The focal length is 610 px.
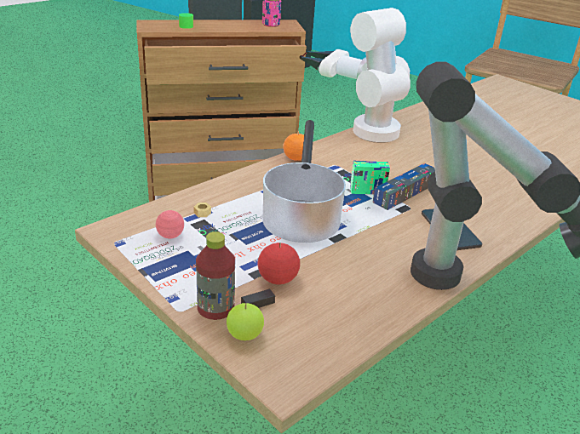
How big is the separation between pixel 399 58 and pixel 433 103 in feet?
2.832

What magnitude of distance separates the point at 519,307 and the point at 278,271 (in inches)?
51.81

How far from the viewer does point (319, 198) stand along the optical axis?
53.48 inches

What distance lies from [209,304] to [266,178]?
0.355m

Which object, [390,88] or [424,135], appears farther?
[424,135]

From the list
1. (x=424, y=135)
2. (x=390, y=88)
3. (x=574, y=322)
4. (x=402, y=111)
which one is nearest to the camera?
(x=390, y=88)

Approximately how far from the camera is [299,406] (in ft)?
2.921

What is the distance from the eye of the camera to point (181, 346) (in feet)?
6.064

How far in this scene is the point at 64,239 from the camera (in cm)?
227.4

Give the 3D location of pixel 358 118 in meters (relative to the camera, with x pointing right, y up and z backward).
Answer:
(0.190, 0.274, -1.706)

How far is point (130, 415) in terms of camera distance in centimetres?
162.5

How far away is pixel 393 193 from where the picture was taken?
1.349m

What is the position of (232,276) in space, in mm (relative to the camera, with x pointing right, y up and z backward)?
(-94, -97, -1006)

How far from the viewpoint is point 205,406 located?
1.667m

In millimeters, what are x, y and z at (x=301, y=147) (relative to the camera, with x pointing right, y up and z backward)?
(27, 171, -1503)

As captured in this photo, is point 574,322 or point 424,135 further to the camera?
point 574,322

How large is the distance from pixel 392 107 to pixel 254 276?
0.736m

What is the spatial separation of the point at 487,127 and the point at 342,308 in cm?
38.9

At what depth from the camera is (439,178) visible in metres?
1.046

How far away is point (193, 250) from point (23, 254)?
4.118 feet

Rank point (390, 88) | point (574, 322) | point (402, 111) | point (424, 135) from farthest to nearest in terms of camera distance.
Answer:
point (574, 322) > point (402, 111) > point (424, 135) > point (390, 88)

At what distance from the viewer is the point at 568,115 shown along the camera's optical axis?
6.278 ft
